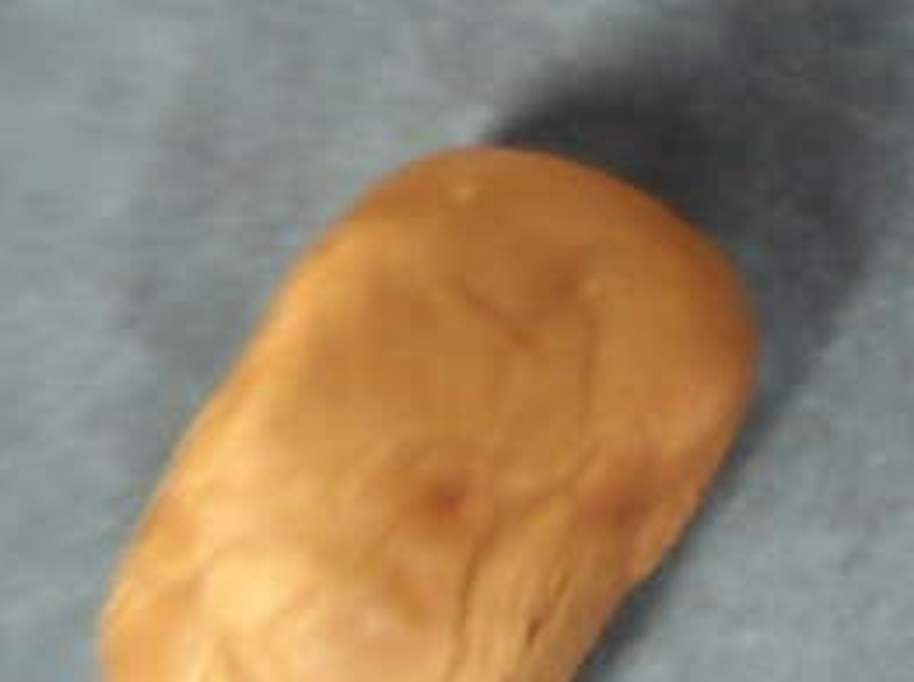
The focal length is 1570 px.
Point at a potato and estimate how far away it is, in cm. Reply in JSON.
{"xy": [432, 519], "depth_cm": 15.2}
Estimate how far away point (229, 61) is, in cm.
20.4
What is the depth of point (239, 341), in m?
0.207
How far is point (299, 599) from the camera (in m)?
0.155
